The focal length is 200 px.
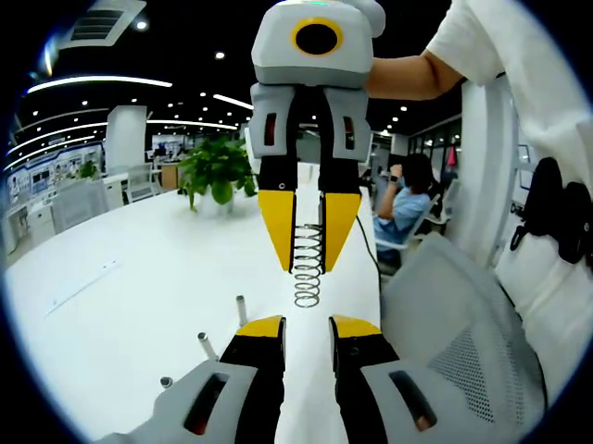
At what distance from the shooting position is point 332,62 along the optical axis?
3.56 inches

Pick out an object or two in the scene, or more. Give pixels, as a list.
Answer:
- held spring (308,278)

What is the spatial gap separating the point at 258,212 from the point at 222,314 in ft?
1.767

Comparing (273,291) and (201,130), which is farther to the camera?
(201,130)

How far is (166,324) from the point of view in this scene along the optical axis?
0.226 m

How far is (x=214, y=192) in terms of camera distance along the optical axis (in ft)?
1.990

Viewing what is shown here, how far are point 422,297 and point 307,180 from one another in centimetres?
139.5

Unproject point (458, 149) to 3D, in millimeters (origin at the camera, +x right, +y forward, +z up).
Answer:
(2509, 2288, 1237)

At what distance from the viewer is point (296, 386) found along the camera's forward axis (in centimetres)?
17.9

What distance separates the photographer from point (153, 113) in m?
3.876

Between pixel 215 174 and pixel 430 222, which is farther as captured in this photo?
pixel 430 222

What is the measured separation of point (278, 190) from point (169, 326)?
0.290 m

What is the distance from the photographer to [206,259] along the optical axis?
0.422 meters

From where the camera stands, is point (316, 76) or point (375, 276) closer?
point (316, 76)

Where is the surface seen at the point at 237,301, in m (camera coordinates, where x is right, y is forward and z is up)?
(-0.090, 0.242, -0.103)

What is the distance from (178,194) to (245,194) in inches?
16.64

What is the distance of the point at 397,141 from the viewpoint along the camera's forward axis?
5.378 meters

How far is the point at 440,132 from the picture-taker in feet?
11.299
